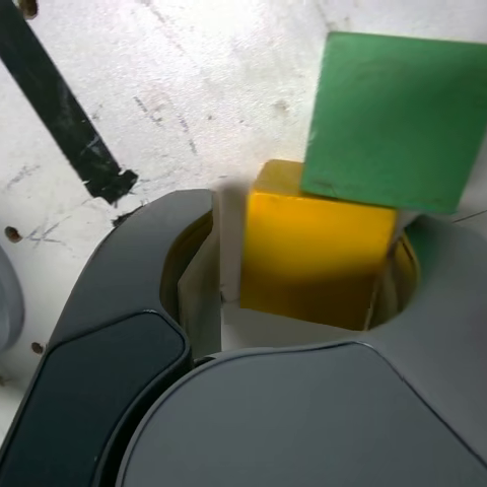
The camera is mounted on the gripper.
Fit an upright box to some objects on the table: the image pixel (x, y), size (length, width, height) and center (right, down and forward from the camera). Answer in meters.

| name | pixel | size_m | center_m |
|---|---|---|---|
| yellow cube | [308, 258] | [0.037, 0.036, 0.042] | [0.022, -0.003, 0.127] |

